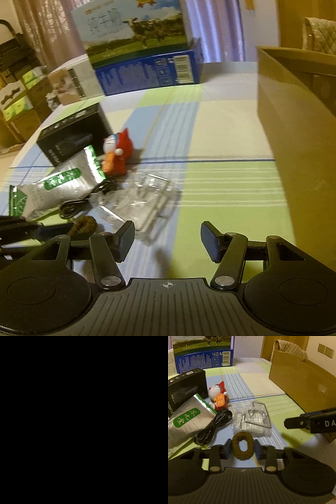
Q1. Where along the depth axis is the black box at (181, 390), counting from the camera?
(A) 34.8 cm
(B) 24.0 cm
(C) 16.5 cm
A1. C

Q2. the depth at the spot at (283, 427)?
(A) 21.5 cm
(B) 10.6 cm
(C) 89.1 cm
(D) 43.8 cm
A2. A

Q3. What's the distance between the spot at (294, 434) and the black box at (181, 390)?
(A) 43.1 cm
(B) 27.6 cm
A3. B

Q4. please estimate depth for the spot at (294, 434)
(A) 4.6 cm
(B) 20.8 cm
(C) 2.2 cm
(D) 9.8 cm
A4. B

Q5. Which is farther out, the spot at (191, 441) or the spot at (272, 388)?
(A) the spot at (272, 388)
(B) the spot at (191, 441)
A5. A

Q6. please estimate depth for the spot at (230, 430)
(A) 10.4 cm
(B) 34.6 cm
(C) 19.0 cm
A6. C

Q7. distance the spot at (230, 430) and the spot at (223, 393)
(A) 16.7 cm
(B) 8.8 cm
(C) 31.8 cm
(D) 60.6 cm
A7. B

